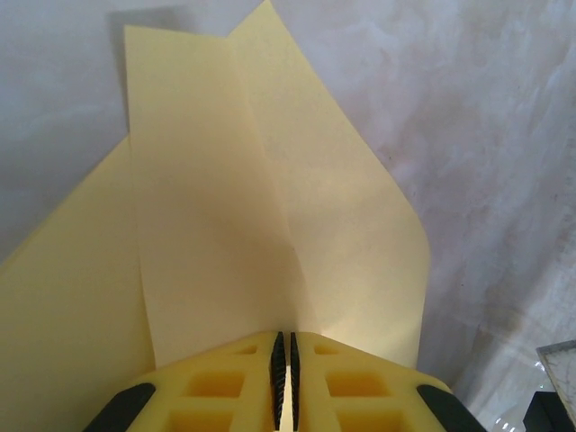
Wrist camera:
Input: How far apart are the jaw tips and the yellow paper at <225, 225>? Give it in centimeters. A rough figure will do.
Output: 4 cm
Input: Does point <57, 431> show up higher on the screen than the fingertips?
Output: no
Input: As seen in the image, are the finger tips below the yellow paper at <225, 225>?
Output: yes
